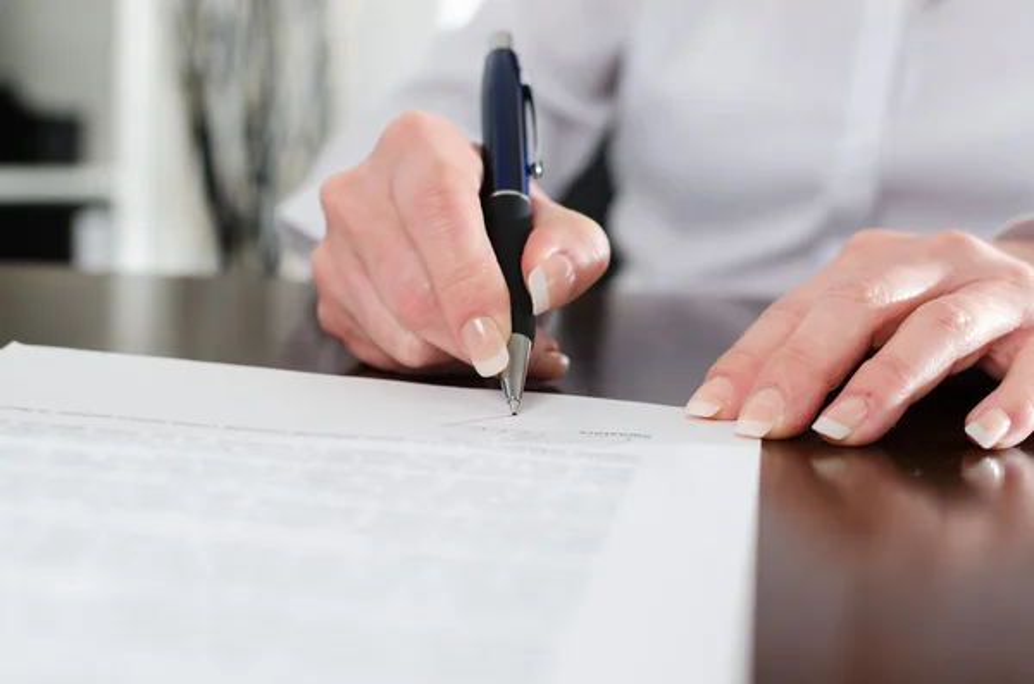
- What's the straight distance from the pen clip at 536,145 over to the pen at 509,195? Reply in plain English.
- About 2.0 inches apart.
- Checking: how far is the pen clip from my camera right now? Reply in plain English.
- Approximately 24.6 inches.
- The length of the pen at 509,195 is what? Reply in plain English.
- Estimated 5.1 inches.
